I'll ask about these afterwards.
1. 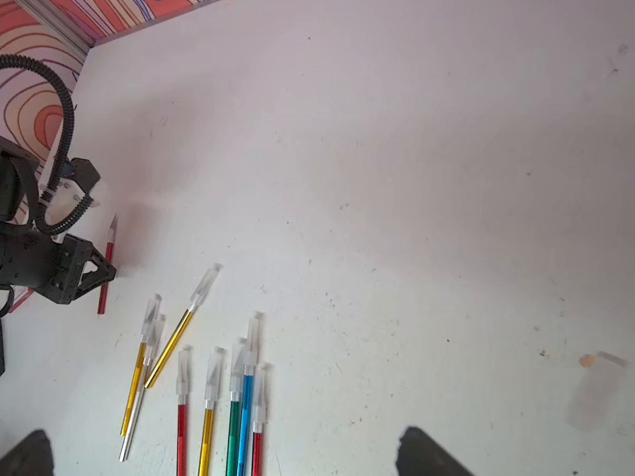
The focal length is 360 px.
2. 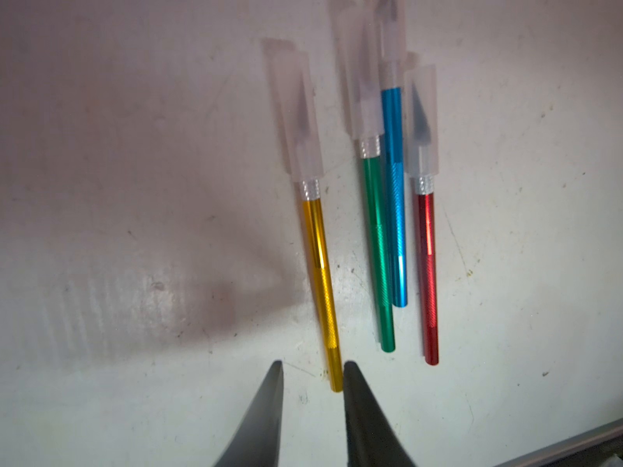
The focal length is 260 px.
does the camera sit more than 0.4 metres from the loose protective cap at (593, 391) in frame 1 nope
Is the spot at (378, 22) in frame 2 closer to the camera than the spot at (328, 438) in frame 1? yep
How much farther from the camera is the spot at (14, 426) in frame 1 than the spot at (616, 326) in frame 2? 0.211 metres
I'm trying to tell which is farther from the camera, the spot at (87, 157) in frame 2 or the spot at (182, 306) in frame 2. the spot at (182, 306) in frame 2
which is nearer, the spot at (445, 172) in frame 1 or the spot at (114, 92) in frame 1 the spot at (445, 172) in frame 1
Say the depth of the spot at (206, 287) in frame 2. 0.106 metres
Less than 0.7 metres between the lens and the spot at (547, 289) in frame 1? yep
